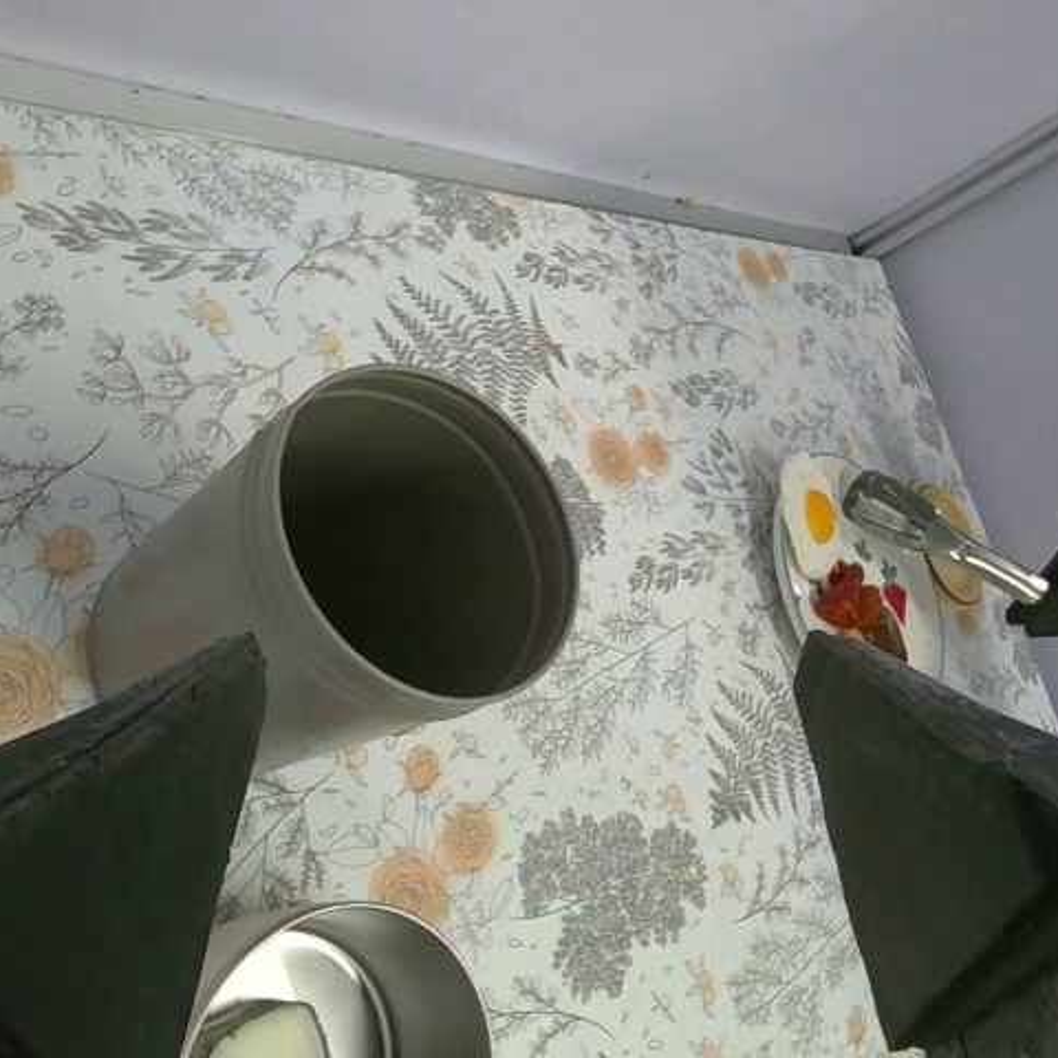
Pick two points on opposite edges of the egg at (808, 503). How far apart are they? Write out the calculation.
True size ≈ 8.9 cm
Edge pixels: (799, 455), (824, 579)
Size in the image = √((824 - 799)² + (579 - 455)²) = 126 px
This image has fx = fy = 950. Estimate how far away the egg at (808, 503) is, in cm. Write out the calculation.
Depth = focal length × true size / size in the image = 950 × 8.9 / 126 = 67.1 cm
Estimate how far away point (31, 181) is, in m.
0.390
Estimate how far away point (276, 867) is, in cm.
36.8
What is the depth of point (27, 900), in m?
0.081
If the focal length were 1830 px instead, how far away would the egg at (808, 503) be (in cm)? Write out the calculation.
Depth = focal length × true size / size in the image = 1830 × 8.9 / 126 = 129.3 cm
